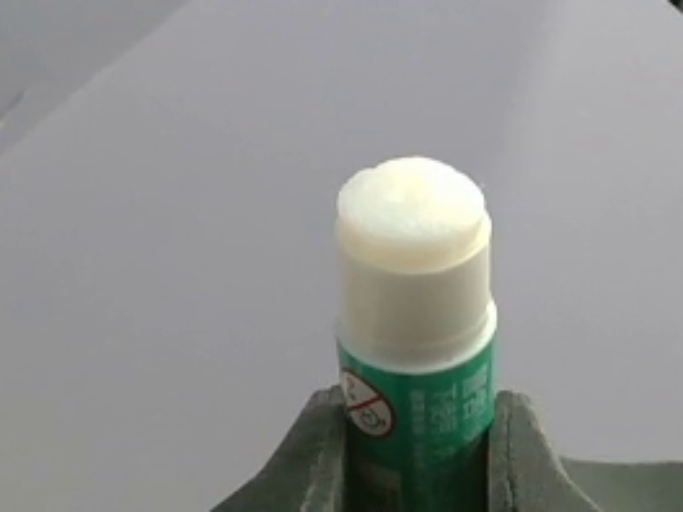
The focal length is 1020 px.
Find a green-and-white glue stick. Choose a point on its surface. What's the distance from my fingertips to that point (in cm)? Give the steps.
Where the fingertips would meet: at (428, 415), depth: about 14.9 cm
Green-and-white glue stick: at (415, 329), depth: about 11.9 cm
Forward = object depth - fingertip depth = 11.9 - 14.9 = -3.0 cm
Right of the fingertips: about 0.0 cm
Down from the fingertips: about -1.4 cm
Total distance = sqrt(forward^2 + right^2 + down^2) = sqrt((-3.0)^2 + 0.0^2 + (-1.4)^2) = 3.3 cm
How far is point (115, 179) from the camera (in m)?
0.919
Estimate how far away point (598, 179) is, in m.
0.897
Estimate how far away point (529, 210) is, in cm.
89.4
